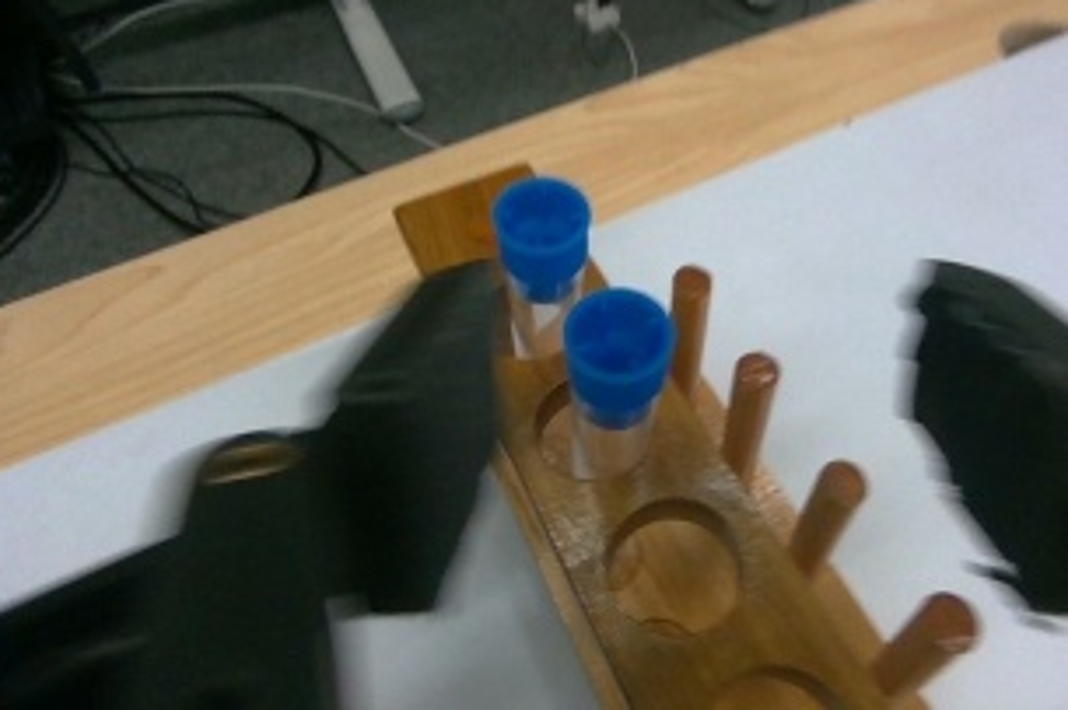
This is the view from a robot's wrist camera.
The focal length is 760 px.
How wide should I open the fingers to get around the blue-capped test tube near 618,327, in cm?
1.3 cm
